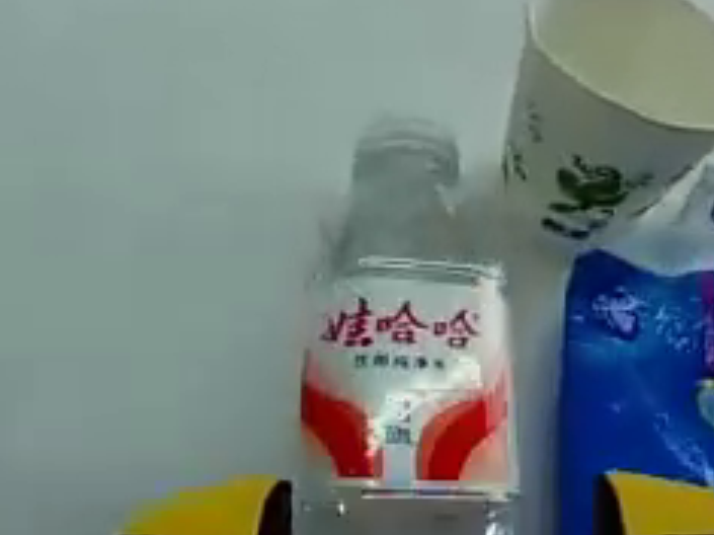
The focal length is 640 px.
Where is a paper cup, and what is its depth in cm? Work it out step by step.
Position in the image: (636, 83)
Edges: (528, 17), (674, 180)
Size in pixels = sqrt((674 - 528)^2 + (180 - 17)^2) = 219 px
Actual size: about 6.3 cm
Distance from the camera = focal length * actual size / size in pixels = 640 * 6.3 / 219 = 18.4 cm
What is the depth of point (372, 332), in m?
0.138
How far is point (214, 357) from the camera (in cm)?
18.1
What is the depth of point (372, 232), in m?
0.162
